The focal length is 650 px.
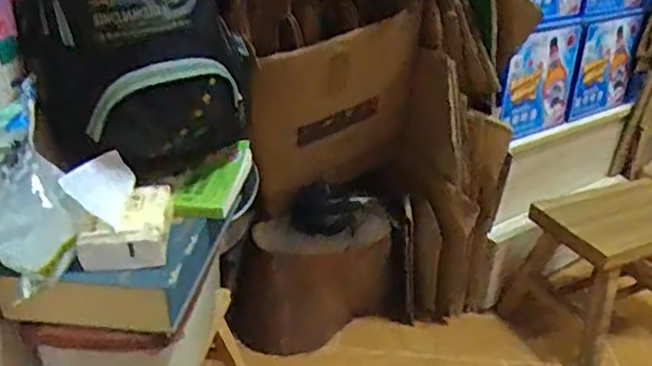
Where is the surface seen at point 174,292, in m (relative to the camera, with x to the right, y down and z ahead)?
(-0.181, 0.131, 0.789)

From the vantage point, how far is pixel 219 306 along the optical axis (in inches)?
46.85

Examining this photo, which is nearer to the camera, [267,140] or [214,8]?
[214,8]

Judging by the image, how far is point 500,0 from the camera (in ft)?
3.758

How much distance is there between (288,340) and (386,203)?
0.362 metres

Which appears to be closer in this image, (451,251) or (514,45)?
(514,45)

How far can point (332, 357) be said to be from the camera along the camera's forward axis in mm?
1315

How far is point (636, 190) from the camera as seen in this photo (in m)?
1.394

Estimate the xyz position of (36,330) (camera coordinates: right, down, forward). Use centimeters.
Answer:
(-35.3, 18.1, 81.3)

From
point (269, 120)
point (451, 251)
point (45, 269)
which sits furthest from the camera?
point (451, 251)

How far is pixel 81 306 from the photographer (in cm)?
80.5

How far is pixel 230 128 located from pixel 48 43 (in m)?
0.261

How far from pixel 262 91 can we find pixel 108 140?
0.320 meters

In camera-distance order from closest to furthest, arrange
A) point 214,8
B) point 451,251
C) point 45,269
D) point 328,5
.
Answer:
point 45,269 < point 214,8 < point 328,5 < point 451,251

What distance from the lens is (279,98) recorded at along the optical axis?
1.142m

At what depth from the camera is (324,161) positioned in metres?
1.315

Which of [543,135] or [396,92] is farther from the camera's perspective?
[543,135]

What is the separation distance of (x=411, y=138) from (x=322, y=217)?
282 millimetres

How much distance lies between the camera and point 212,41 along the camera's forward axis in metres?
0.911

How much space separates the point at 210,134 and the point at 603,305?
82.0 centimetres

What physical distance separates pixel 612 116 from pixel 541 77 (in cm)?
33.2

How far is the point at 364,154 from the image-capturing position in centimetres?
137.6

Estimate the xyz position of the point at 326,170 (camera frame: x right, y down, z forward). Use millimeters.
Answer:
(2, -26, 1354)
